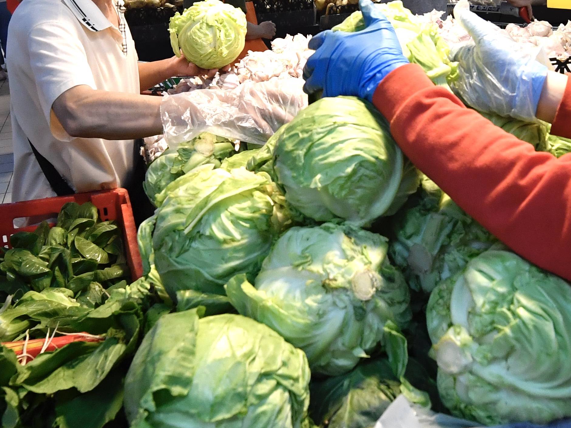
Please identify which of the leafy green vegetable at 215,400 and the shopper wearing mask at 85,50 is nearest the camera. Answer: the leafy green vegetable
